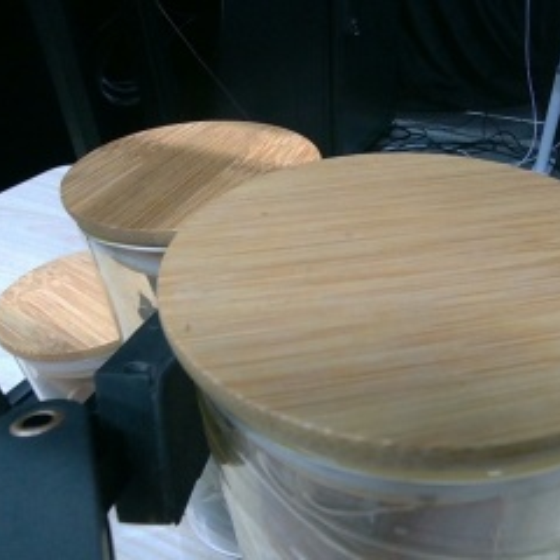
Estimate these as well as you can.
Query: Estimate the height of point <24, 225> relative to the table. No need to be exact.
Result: about 0cm
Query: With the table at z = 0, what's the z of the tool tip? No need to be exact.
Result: about 16cm
